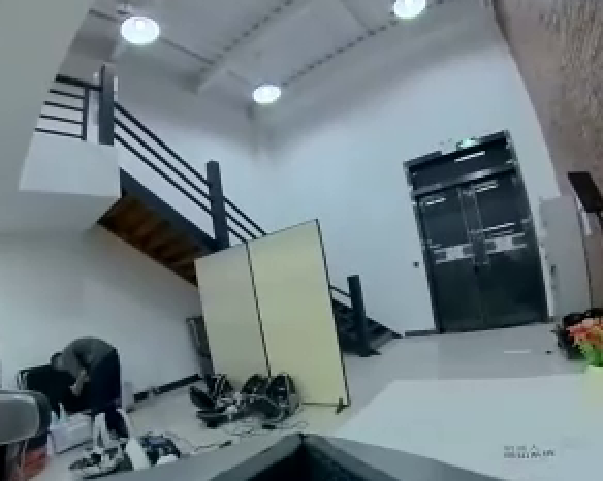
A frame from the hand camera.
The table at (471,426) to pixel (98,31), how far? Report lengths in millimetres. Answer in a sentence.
The real-world distance between the table at (471,426) and pixel (98,31) is approximately 6597mm.
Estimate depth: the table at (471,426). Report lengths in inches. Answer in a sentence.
The distance from the camera to the table at (471,426) is 23.1in.
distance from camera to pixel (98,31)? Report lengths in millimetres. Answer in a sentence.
The distance between the lens and pixel (98,31) is 4284mm.
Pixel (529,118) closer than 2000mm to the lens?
no
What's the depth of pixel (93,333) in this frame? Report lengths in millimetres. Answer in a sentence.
The camera sees pixel (93,333) at a depth of 3655mm.
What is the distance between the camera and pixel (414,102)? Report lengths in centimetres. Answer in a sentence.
Measured from the camera, pixel (414,102) is 556.9cm away.
